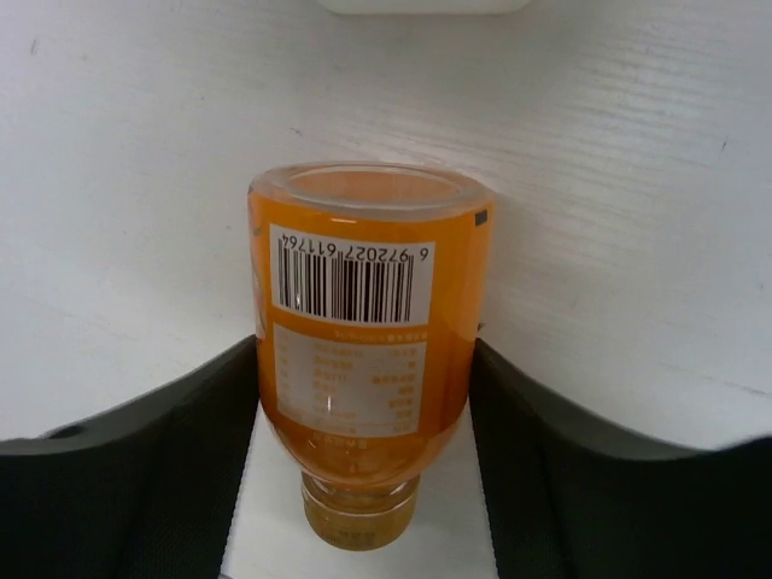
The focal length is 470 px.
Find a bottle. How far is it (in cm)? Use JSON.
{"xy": [370, 250], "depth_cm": 9.5}
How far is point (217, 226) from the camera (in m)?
0.18
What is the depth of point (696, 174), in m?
0.14
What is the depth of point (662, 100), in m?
0.14
